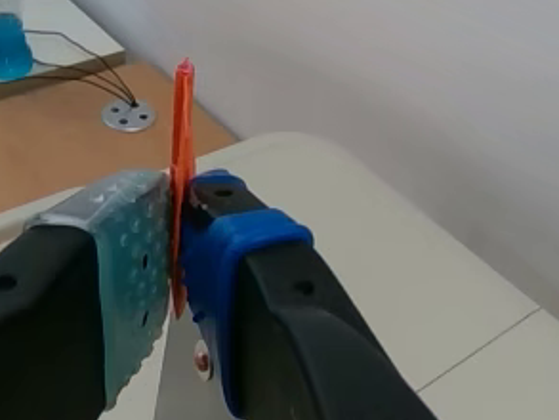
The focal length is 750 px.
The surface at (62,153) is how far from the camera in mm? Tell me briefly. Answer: 961 mm or so.
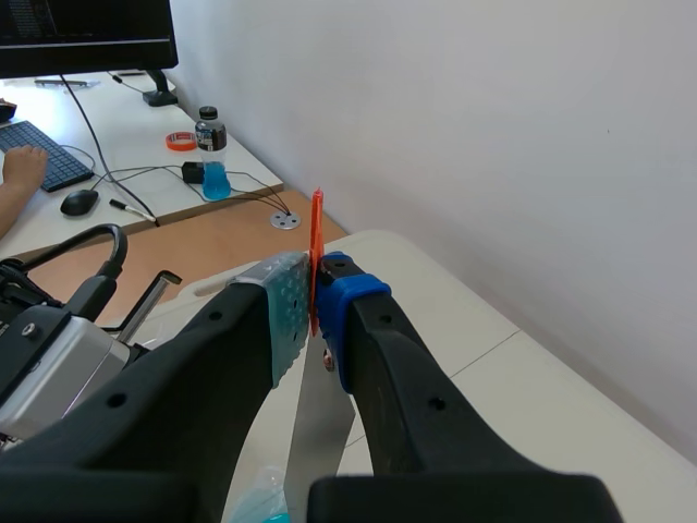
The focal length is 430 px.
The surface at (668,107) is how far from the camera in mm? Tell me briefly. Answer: 451 mm or so.
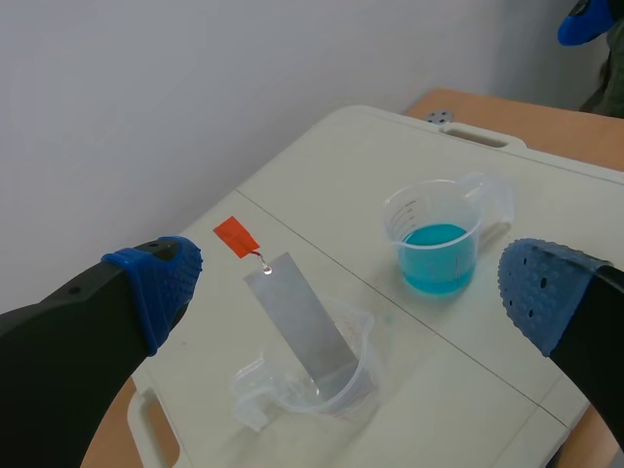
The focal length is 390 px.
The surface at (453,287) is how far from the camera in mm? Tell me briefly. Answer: 379 mm or so.
